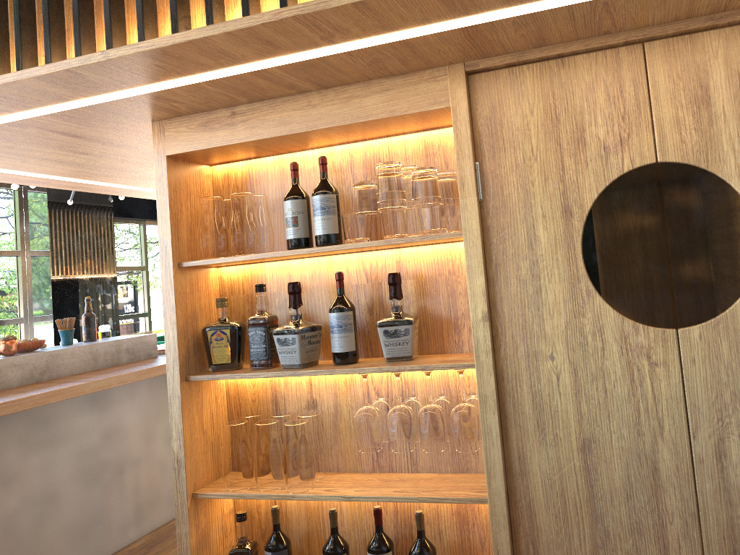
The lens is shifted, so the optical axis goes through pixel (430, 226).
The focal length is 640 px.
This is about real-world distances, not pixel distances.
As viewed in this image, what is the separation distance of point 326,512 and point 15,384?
6.56ft

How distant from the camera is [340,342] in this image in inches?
80.6

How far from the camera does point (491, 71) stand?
6.12 ft

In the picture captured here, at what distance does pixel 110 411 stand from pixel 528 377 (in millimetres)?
2973

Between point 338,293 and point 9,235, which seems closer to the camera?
point 338,293

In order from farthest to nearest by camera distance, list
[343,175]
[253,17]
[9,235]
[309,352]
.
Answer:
[9,235] → [343,175] → [309,352] → [253,17]

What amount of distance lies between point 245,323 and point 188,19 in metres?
1.06

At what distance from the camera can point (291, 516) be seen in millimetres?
2236

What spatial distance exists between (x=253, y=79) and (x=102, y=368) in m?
2.65

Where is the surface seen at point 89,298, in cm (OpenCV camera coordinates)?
(-210, 45, 394)

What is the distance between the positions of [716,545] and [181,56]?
6.03 feet

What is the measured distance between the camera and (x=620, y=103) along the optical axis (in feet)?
5.74

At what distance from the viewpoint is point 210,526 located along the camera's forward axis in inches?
85.9

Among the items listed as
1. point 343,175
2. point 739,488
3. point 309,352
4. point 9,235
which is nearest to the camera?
point 739,488

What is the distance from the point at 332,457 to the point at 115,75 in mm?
1387

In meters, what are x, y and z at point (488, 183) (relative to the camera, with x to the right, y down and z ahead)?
(0.17, -0.12, 1.85)

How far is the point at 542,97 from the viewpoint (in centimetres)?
182

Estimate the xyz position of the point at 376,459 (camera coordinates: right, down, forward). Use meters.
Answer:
(-0.18, 0.78, 2.15)

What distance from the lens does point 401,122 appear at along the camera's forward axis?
2009 mm

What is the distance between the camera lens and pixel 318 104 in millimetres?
2004

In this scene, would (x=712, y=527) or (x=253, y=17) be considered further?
(x=712, y=527)

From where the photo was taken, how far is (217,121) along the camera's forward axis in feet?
6.93

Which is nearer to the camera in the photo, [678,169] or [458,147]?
[678,169]
